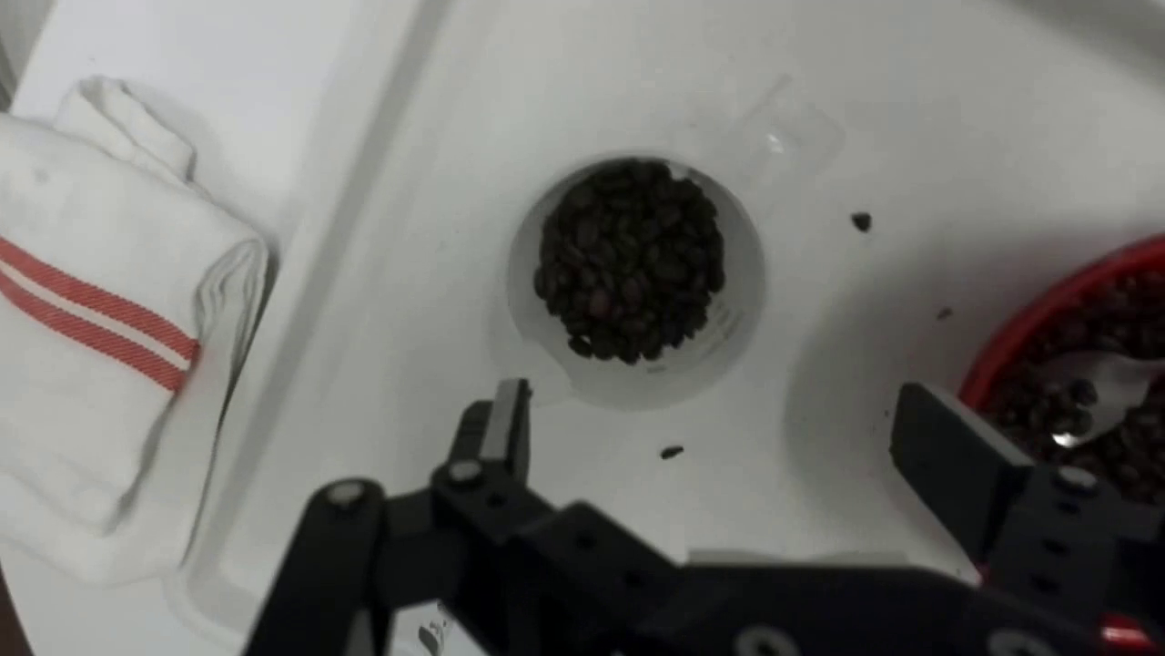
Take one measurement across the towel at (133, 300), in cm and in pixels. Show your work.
Real span ≈ 21.9 cm
Endpoints: (133, 97), (133, 579)
Span in the image = 579 - 97 = 482 px
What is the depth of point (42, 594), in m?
0.38
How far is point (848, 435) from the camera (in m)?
0.30
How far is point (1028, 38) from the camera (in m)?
0.25
